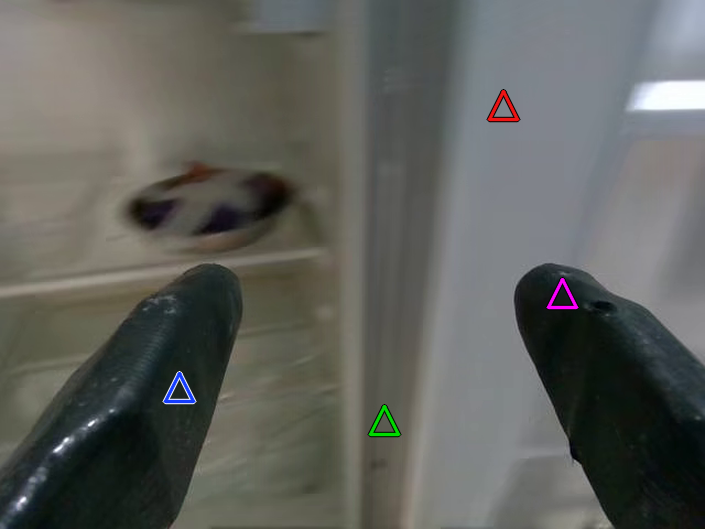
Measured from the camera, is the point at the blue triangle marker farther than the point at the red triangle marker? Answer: No
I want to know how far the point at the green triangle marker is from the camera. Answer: Approximately 38.7 cm
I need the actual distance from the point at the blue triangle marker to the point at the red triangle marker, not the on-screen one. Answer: Approximately 15.9 cm
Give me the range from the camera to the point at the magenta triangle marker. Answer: Approximately 8.5 cm
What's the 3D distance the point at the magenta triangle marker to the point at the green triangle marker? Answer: Approximately 32.9 cm
